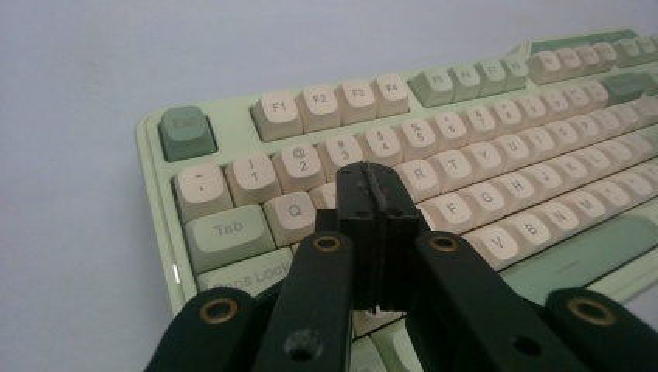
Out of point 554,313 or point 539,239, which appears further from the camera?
point 539,239

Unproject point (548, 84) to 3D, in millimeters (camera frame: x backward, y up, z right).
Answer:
(-201, 61, 133)

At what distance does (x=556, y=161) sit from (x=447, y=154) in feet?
0.195

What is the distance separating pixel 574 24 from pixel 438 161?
30.6 centimetres

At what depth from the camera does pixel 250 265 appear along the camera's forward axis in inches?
4.24

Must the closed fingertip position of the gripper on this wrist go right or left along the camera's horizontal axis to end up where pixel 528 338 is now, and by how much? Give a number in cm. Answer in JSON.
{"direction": "right", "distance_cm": 1.8}

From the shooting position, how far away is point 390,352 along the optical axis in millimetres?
101

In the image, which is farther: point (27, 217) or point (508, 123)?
point (508, 123)

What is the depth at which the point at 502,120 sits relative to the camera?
0.166m

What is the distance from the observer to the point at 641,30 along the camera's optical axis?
1.155 feet

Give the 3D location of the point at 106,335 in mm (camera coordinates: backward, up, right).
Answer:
(-116, -53, -77)

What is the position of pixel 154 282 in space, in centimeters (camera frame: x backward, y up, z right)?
(-12.9, -3.8, -6.7)

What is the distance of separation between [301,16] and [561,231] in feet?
0.716

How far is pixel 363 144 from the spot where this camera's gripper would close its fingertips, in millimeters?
39

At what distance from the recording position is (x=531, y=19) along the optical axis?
0.317 metres

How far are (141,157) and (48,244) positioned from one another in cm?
5.2

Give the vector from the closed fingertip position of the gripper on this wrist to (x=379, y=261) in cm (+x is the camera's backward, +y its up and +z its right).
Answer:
(3.4, -1.1, 0.1)

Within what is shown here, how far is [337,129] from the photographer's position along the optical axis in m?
0.149

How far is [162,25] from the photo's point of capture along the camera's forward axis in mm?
217

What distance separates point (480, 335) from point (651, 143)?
0.213 meters

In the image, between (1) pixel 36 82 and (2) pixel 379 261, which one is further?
(1) pixel 36 82

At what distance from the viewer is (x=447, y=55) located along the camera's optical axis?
25.7 cm

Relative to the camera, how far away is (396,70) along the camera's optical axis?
0.769ft

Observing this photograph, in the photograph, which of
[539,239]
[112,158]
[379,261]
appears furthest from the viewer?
[112,158]

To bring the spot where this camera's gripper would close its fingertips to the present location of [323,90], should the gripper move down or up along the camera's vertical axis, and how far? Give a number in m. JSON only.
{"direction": "up", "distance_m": 0.048}

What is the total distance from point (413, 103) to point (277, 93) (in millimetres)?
71

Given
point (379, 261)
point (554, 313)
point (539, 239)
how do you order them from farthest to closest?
point (539, 239) → point (379, 261) → point (554, 313)
